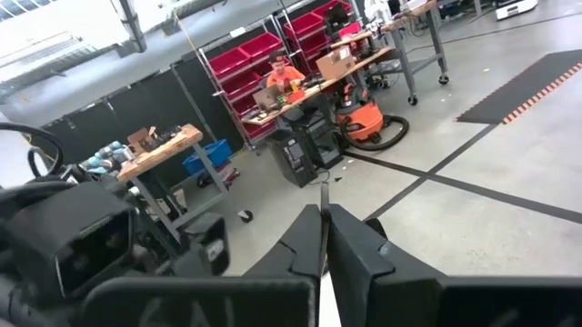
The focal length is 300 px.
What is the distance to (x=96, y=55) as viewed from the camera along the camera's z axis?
13.487 feet

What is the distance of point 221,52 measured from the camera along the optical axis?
4.283 m

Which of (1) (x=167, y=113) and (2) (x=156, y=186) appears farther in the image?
(1) (x=167, y=113)

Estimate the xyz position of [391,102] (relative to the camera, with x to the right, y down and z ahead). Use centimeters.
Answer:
(133.1, -84.3, 392.1)

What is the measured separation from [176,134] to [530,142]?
9.550 ft

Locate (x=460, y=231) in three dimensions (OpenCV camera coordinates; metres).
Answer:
(0.964, 0.378, 1.668)

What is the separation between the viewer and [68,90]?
407.1 centimetres

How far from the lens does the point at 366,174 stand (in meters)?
2.647

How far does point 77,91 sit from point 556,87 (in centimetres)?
552.0

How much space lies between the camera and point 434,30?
341.3 cm

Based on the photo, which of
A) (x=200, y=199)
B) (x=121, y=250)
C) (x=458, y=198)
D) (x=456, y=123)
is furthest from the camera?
(x=200, y=199)

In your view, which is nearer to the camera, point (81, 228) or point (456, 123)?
point (81, 228)

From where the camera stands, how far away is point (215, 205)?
11.660 feet

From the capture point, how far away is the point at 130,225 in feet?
0.588

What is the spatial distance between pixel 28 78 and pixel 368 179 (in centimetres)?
465.0

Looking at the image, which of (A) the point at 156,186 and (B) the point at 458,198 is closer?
(B) the point at 458,198

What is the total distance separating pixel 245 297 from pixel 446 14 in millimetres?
7210

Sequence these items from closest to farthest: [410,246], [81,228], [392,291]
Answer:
1. [392,291]
2. [81,228]
3. [410,246]

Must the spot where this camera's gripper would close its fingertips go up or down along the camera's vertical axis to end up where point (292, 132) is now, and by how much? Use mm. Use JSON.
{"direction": "up", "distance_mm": 357}

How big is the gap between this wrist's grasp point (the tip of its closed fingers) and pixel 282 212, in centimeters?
265.9

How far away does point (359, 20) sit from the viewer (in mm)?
3680

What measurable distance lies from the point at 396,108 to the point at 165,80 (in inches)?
124.26

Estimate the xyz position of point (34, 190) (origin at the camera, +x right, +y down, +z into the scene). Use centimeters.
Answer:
(-15.9, 1.6, 17.9)

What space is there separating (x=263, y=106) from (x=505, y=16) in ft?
14.100

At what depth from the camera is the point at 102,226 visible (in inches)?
6.31

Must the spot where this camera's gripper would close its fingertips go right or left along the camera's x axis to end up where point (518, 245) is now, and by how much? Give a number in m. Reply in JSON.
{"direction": "right", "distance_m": 1.109}

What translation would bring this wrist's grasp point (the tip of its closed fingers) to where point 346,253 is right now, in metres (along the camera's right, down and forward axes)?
(0.003, 0.004, -0.035)
